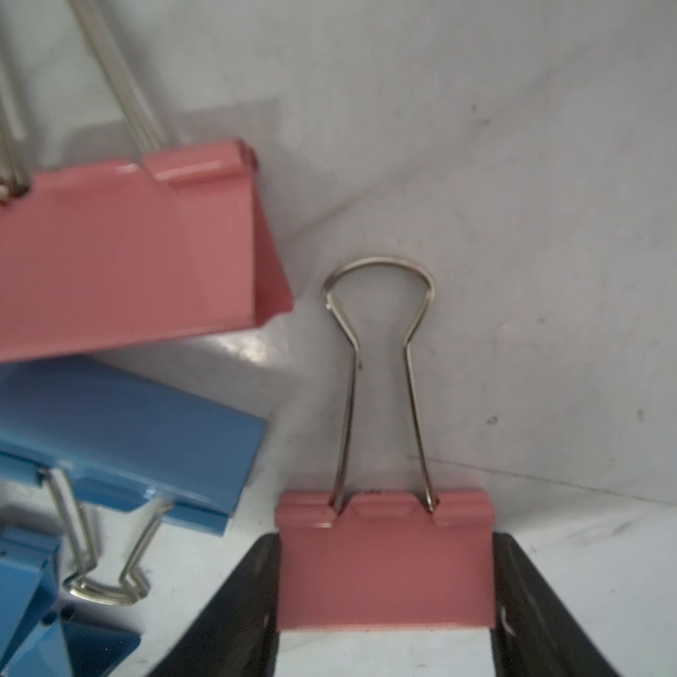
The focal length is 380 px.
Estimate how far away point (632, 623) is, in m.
0.118
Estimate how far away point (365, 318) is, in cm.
7.1
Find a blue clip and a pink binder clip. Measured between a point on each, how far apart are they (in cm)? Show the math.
Blue clip: pixel (139, 440), depth ≈ 6.6 cm
Pink binder clip: pixel (387, 560), depth ≈ 8.5 cm
Gap across the image ≈ 5.3 cm
Depth gap = 8.5 - 6.6 = 1.9 cm
Total distance = sqrt(gap across the image^2 + depth gap^2) = sqrt(5.3^2 + 1.9^2) = 5.6 cm
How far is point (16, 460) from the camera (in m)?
0.075
